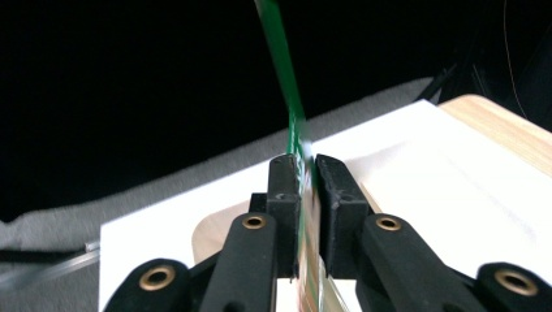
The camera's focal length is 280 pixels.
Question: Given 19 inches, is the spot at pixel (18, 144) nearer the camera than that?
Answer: No.

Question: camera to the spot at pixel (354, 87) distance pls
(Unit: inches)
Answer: ~45.4 inches.

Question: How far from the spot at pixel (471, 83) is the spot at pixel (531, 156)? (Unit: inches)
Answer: ~41.9 inches.

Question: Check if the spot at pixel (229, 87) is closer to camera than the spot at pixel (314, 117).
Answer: Yes.

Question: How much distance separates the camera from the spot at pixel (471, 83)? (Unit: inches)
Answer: ~48.9 inches.

